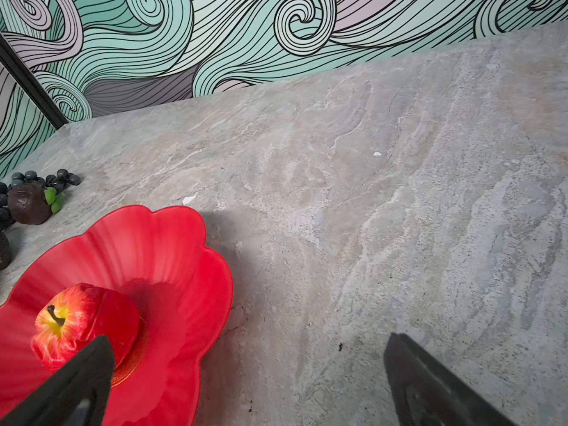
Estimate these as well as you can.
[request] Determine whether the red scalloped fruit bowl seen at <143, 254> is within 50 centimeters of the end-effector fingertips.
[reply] yes
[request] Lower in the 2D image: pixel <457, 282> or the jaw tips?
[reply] the jaw tips
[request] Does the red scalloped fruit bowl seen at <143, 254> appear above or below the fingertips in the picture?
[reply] above
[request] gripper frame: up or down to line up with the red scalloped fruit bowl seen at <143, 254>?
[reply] down
